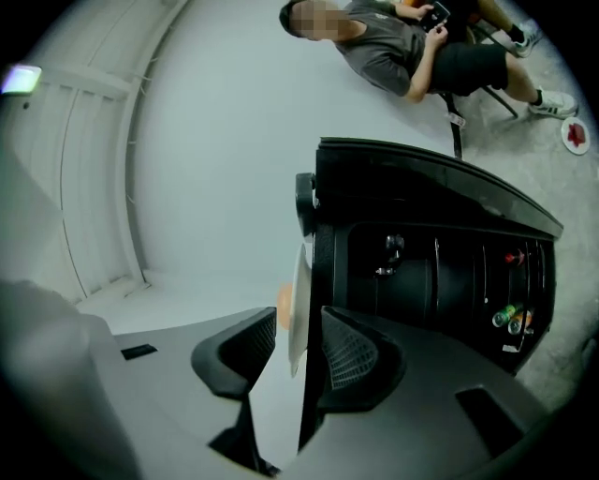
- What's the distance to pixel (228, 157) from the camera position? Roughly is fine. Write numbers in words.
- seventy centimetres
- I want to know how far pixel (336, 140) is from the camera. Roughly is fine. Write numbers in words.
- nine centimetres
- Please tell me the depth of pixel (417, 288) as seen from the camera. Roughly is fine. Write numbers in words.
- thirty-seven centimetres
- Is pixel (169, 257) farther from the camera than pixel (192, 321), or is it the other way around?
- pixel (169, 257)
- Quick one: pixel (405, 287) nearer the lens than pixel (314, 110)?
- yes
